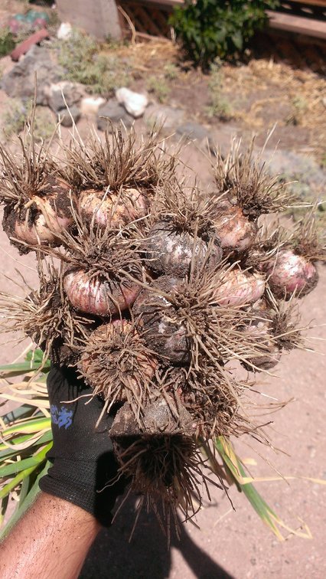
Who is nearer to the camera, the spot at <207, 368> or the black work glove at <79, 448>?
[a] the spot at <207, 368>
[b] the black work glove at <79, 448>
a
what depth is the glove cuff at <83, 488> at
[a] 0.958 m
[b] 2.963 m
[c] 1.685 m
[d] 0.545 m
d
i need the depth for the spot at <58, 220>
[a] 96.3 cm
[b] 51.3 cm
b
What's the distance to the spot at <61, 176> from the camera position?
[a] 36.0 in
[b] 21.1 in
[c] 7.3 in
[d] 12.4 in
b
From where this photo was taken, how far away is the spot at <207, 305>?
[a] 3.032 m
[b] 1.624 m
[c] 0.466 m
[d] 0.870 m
c
